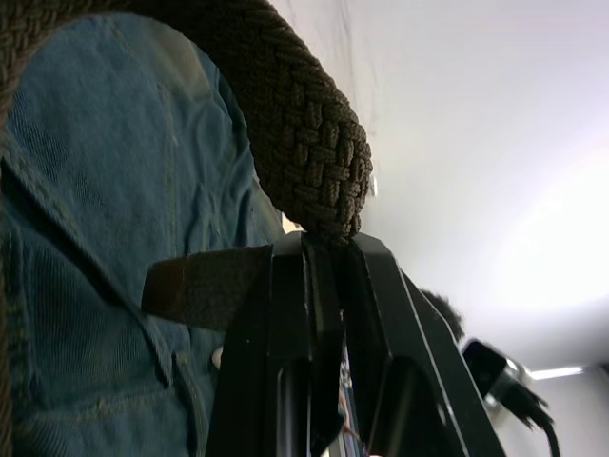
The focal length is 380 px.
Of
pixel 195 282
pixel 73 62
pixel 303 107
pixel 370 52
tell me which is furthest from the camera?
pixel 370 52

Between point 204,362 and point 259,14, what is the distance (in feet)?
0.614

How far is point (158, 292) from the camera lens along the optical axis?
0.115 metres

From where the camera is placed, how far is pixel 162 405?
6.91 inches

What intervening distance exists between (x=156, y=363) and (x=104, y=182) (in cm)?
8.5

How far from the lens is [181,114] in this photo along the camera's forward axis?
0.247 m

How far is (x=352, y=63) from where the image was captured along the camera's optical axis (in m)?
0.754

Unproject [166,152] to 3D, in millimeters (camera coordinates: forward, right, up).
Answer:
(218, -79, 44)

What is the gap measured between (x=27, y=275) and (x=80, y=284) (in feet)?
0.072

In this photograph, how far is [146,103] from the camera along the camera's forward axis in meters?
0.205

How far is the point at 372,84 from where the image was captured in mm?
792

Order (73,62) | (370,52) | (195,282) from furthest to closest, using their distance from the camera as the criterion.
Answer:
(370,52) → (73,62) → (195,282)

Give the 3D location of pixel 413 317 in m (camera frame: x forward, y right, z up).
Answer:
(0.065, 0.019, -0.016)

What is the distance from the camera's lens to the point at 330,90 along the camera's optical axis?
0.081 m

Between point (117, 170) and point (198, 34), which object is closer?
point (198, 34)

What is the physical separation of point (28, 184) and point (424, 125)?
2.858 feet

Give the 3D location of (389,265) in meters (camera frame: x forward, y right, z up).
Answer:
(0.076, 0.018, -0.007)

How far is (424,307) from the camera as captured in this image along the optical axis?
0.225 ft

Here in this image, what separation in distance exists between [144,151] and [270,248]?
0.136 meters

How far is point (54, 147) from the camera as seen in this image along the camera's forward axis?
13.6 cm

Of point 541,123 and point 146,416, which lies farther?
point 541,123

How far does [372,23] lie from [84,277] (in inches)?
28.04
